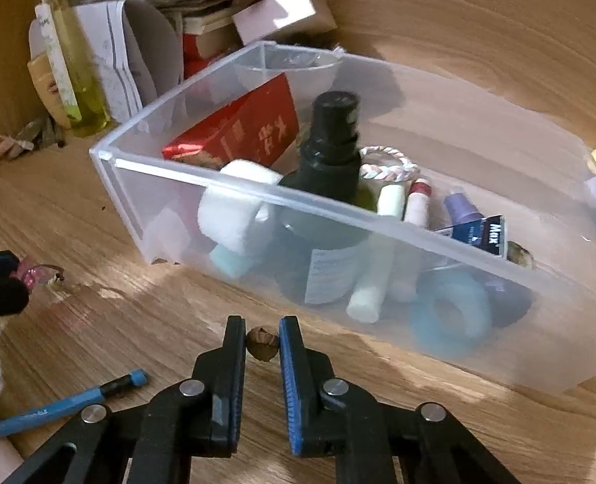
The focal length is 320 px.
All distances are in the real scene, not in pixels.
### Can you estimate how far the point at 400,197 is from the point at 502,123? A rough figure will do.
approximately 0.10 metres

### Now find how far the point at 100,58 is from the point at 261,315. A rough figure will do.
approximately 0.28 metres

### Given the point at 400,197 and the point at 261,315, return the one farther from the camera.
the point at 400,197

### Say the depth of the point at 250,321. A rough figure will do.
approximately 0.15 metres

### The point at 48,218 vs the point at 234,366: is the first one farther from the camera? Write 1 for yes and 0 for no.
1

### How far apart, point to point, are the point at 250,321 and the point at 48,218? A rough figure will do.
approximately 0.18 metres

### What is the depth value of the point at 502,123? A rough figure will do.
approximately 0.18 metres

